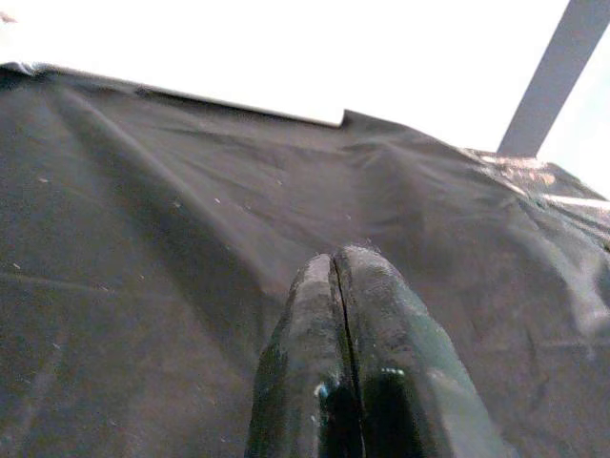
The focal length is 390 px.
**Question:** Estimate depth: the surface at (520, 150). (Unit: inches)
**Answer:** 26 in

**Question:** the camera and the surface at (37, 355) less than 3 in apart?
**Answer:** no

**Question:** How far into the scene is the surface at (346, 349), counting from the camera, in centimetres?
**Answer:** 6 cm

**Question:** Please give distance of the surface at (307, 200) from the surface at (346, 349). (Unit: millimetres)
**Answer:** 248 mm

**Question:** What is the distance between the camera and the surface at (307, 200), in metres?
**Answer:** 0.31 m

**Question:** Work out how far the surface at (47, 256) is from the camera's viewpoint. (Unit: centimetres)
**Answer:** 18 cm

